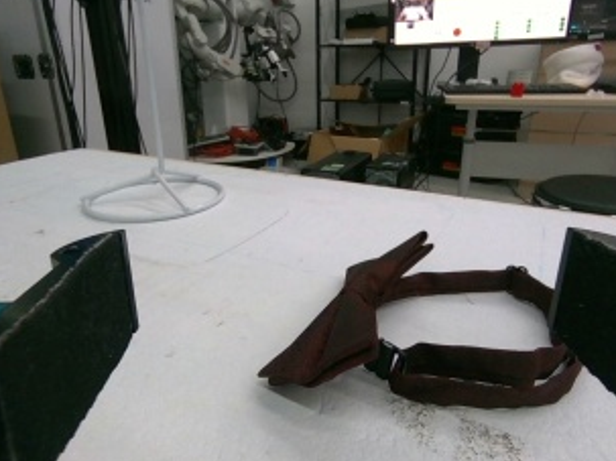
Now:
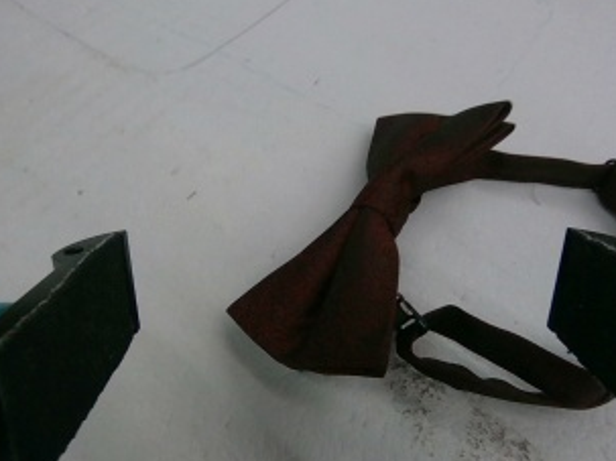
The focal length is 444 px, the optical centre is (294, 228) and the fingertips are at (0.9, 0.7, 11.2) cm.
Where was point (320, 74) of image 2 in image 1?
[302, 256]
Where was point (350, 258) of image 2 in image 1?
[342, 316]
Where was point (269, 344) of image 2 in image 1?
[293, 378]
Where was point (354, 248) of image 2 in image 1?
[344, 311]
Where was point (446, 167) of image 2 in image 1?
[395, 269]
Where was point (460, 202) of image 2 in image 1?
[417, 308]
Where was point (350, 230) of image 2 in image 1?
[339, 304]
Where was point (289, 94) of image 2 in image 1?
[283, 267]
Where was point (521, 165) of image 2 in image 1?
[451, 279]
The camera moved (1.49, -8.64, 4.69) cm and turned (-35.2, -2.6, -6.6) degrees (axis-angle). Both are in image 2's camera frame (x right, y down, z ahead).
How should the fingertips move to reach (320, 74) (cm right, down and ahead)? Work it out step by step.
Same point in image 1: (302, 256)
Lens distortion: small
Corrected for the turn = (302, 256) rotated by (35.2, 2.6, 6.6) degrees = (340, -42)
Disparity in y = -42 - 74 = -116 px
Pixels from centre = -42 - 228 = -270 px
Depth = (focal length * move down - pixels from centre * move ahead) / disparity = (444 * (-8.64) - (-270) * 4.69) / (-116) = (-3836.16 - (-1266.3)) / (-116) = -2569.86 / (-116) = 22.2 cm
Right of the camera = (x - centre x) * depth / focal length = (320 - 294) * 22.2 / 444 = 1.3 cm
Down from the camera = (y - centre y) * depth / focal length = (74 - 228) * 22.2 / 444 = -7.7 cm
Offset = (right, down, depth) - fingertips = (1.3, -7.7, 22.2) - (0.9, 0.7, 11.2) = (0.4, -8.4, 11.0) cm
Would the fingertips close on that exact spot? no
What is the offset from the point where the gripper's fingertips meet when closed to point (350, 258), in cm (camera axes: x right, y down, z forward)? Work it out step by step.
Same point in image 1: (342, 316)
Lens distortion: small
Corrected for the turn = (342, 316) rotated by (35.2, 2.6, 6.6) degrees = (373, 38)
Disparity in y = 38 - 258 = -220 px
Pixels from centre = 38 - 228 = -190 px
Depth = (focal length * move down - pixels from centre * move ahead) / disparity = (444 * (-8.64) - (-190) * 4.69) / (-220) = (-3836.16 - (-891.1)) / (-220) = -2945.06 / (-220) = 13.4 cm
Right of the camera = (x - centre x) * depth / focal length = (350 - 294) * 13.4 / 444 = 1.7 cm
Down from the camera = (y - centre y) * depth / focal length = (258 - 228) * 13.4 / 444 = 0.9 cm
Offset = (right, down, depth) - fingertips = (1.7, 0.9, 13.4) - (0.9, 0.7, 11.2) = (0.8, 0.2, 2.2) cm
Would the fingertips close on that exact spot? no
